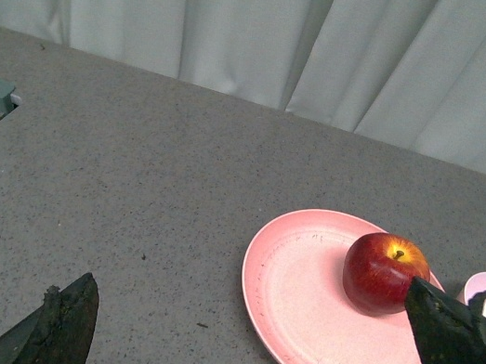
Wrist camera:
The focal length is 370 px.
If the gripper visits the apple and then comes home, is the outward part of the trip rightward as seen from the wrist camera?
yes
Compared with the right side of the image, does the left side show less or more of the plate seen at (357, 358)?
less
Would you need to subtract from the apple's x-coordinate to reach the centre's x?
yes
